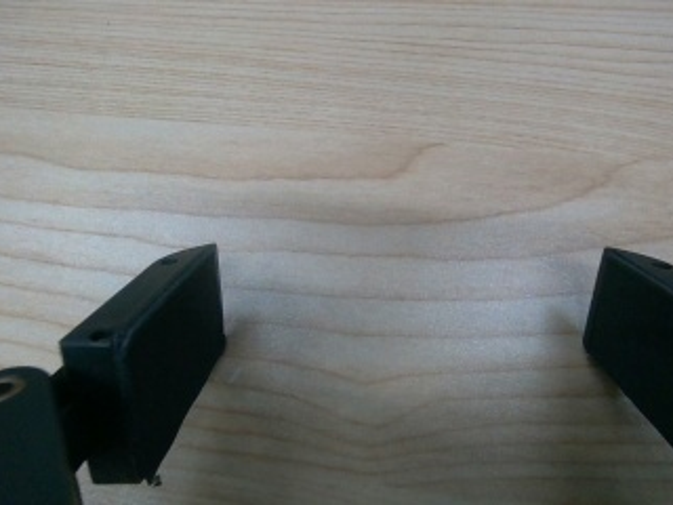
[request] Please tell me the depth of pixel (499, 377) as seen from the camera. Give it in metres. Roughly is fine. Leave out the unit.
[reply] 0.11
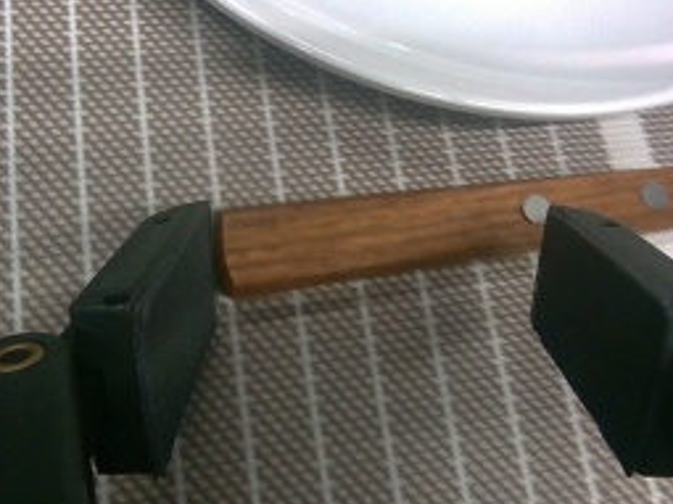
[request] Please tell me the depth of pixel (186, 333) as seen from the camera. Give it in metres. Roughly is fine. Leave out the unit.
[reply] 0.08
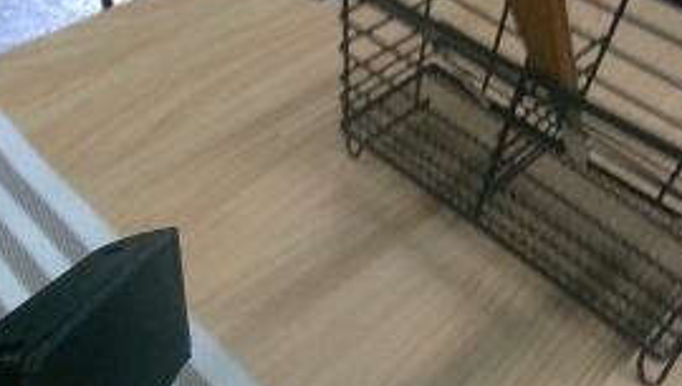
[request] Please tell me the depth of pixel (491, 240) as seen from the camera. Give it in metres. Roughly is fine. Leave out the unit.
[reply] 0.29
